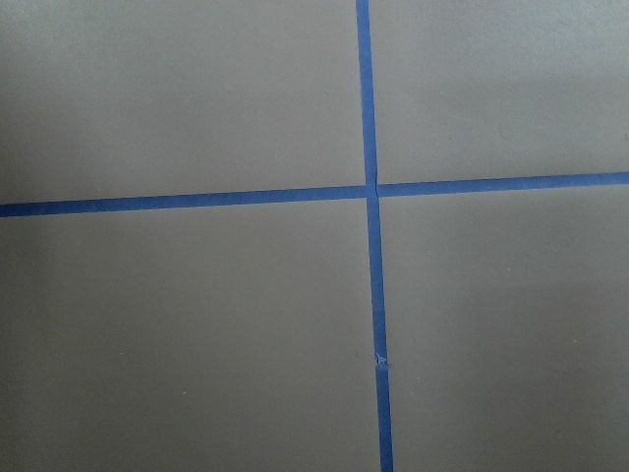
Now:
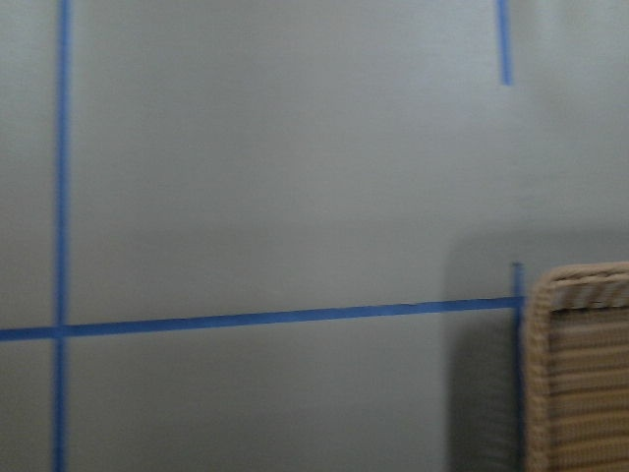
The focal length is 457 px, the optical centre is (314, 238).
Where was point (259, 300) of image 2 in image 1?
[578, 159]
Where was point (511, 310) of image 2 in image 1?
out of view
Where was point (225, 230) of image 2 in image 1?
[540, 82]
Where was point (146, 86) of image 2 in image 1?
out of view
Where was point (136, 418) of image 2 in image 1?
[450, 283]
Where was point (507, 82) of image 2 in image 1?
out of view
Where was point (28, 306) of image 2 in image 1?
[338, 164]
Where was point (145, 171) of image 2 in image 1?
[454, 17]
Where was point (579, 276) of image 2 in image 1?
out of view
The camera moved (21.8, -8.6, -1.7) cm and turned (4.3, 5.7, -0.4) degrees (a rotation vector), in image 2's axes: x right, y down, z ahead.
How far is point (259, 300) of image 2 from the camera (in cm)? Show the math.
Match in image 1: (578, 159)
Lens distortion: small
Without the rotation = (578, 159) rotated by (-4.3, -5.7, 0.4) degrees = (519, 199)
Disparity in x = 519 − 259 = 260 px
Pixels from centre = 519 − 314 = 205 px
Depth = (focal length × move right − pixels from centre × move ahead) / disparity = (457 × 21.8 − 205 × (-1.7)) / 260 = (9962.6 − (-348.5)) / 260 = 10311.1 / 260 = 39.7 cm
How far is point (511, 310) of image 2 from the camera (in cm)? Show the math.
Match in image 1: out of view, so can't triangulate
Depth ≈ 41.5 cm
